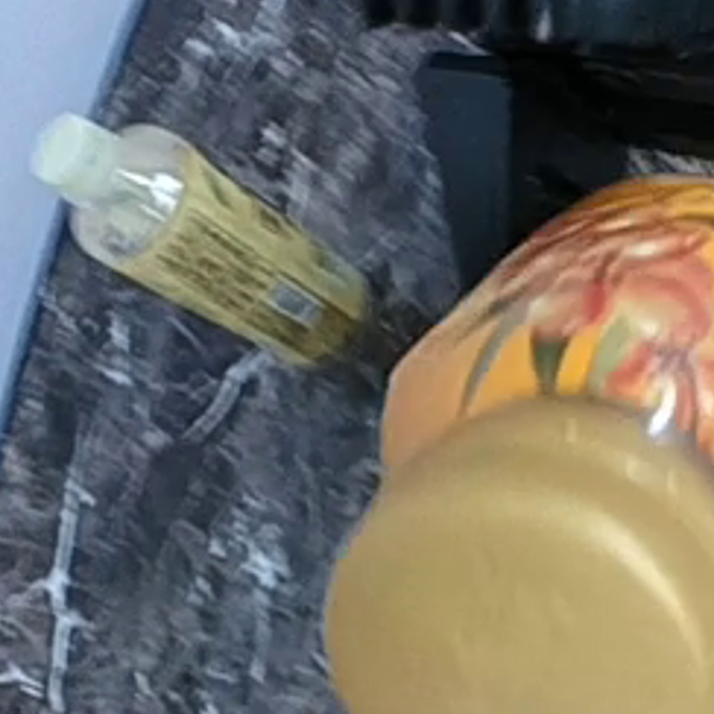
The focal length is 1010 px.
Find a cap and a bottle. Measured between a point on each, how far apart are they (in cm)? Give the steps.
Cap: at (539, 595), depth: about 9.5 cm
Bottle: at (162, 215), depth: about 38.1 cm
Difference across the image: about 17.4 cm
Depth difference = 38.1 - 9.5 = 28.6 cm
Straight-line distance = sqrt(difference across the image^2 + depth difference^2) = sqrt(17.4^2 + 28.6^2) = 33.5 cm
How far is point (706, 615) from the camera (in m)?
0.093
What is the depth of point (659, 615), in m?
0.092
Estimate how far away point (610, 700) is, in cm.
9.5
